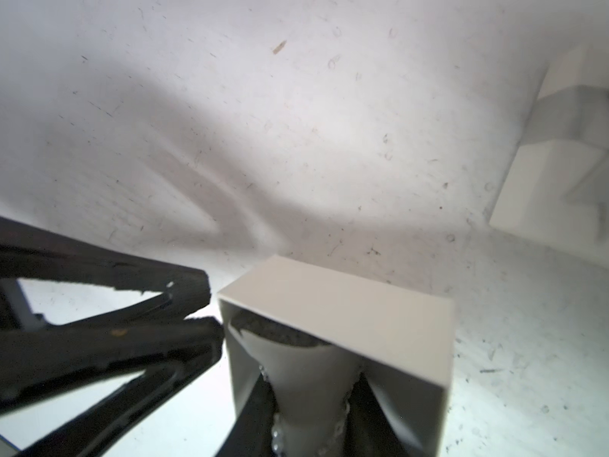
How much extra distance from the camera does pixel (533, 416) have compared with pixel (602, 107), in meters?
Answer:
by 0.032 meters
Please compute the straight-line distance between pixel (98, 184) and pixel (29, 239). Give it in meters.
Answer:
About 0.075 meters.
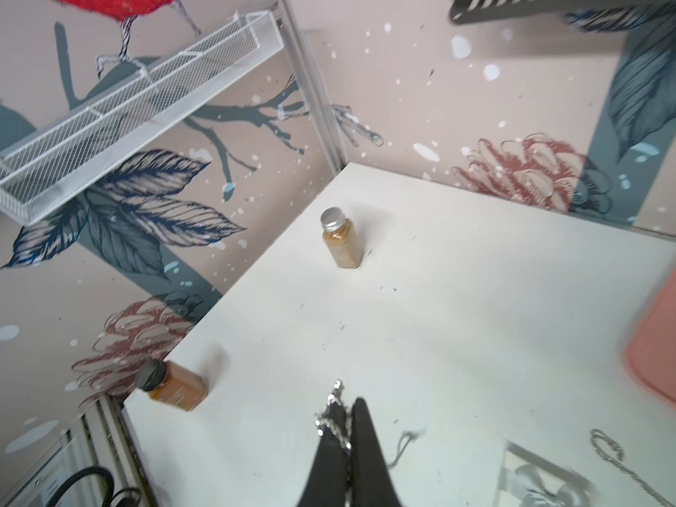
How much extra distance from the camera does pixel (284, 172) have compared with pixel (213, 368), in meters?
Answer:
by 0.189 meters
Please compute the straight-line distance between pixel (441, 220) and pixel (622, 233). Give it in meters.
Answer:
About 0.271 meters.
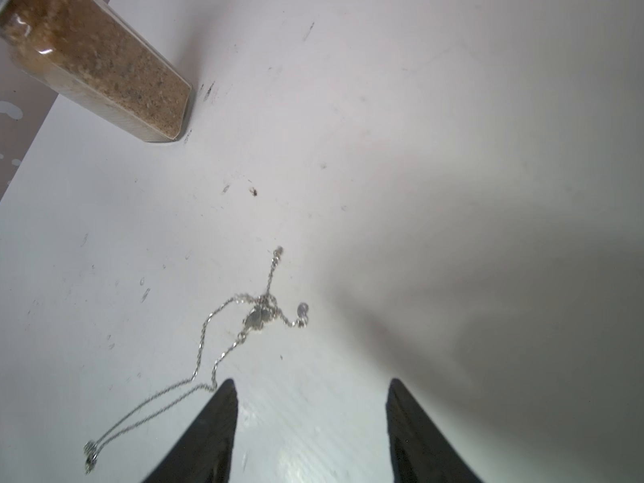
Please compute the straight-line distance between pixel (180, 21) and pixel (240, 205). Give it in meters.
Answer:
About 0.190 meters.
